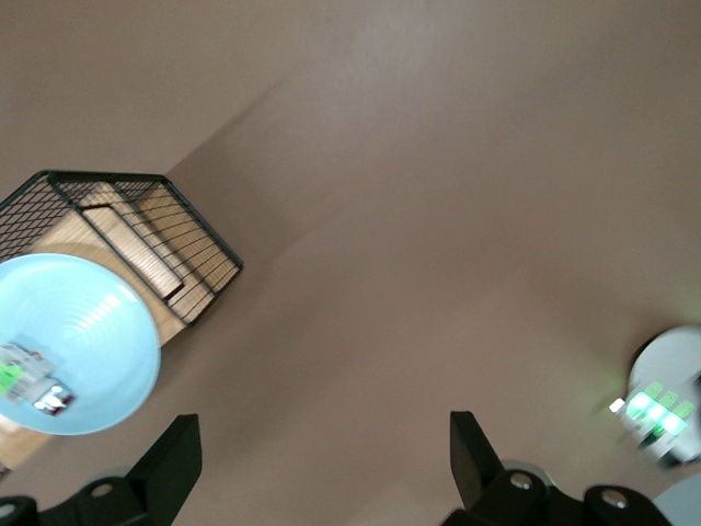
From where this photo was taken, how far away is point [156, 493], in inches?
4.6
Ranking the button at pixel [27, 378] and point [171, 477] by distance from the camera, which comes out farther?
button at pixel [27, 378]
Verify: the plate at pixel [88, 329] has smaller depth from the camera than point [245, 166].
yes
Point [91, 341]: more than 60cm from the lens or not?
no
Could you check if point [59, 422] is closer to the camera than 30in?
yes
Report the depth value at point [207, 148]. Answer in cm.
54.2
